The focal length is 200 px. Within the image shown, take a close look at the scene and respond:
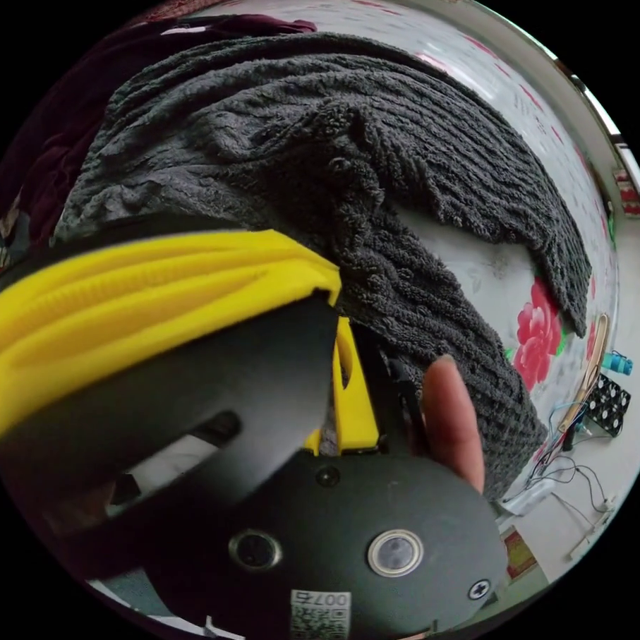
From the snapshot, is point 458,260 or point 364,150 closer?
point 364,150

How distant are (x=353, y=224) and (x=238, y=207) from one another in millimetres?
103

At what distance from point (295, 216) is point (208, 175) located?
0.10 m

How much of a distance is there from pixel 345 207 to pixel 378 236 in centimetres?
4.2

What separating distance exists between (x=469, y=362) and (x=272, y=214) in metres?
0.24

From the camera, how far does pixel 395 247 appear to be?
6.51 inches

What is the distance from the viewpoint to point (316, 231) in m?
0.16

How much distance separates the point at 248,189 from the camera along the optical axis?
0.485 ft

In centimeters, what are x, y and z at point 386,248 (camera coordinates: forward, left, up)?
(16.2, -5.8, 6.2)

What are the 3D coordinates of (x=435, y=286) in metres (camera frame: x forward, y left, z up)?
(0.166, -0.109, 0.032)

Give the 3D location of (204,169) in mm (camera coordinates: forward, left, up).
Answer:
(143, 114, 148)

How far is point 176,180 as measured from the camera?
0.14 m

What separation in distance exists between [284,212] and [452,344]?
19.9 centimetres

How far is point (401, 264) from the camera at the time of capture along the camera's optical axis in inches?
6.51

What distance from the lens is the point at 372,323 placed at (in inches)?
6.36

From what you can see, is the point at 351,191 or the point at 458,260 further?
the point at 458,260

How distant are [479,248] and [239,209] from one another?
0.877 feet

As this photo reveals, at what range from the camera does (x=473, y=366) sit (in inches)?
6.92

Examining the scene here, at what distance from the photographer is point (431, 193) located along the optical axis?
13.8 cm

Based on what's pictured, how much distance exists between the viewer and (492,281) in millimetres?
193
